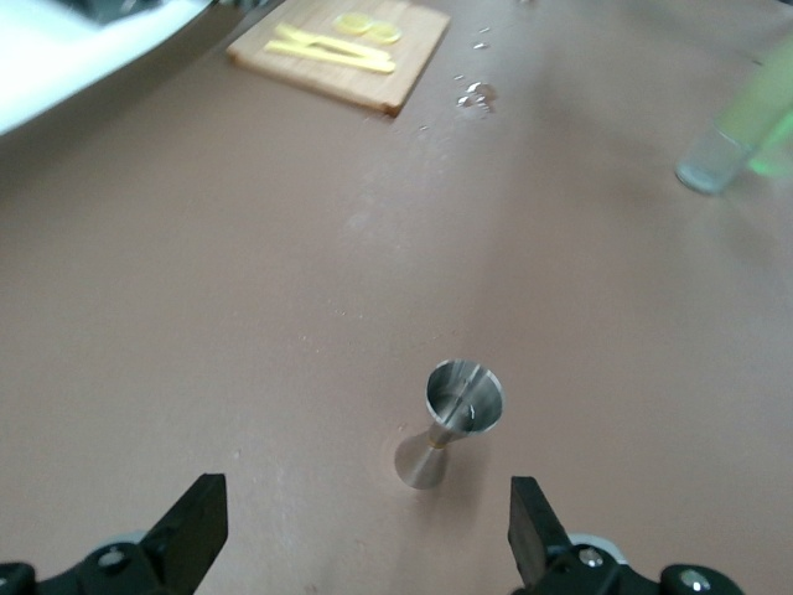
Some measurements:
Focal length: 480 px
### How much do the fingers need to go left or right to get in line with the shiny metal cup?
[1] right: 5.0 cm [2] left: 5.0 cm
1

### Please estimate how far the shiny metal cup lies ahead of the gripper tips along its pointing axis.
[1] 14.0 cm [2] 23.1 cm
1

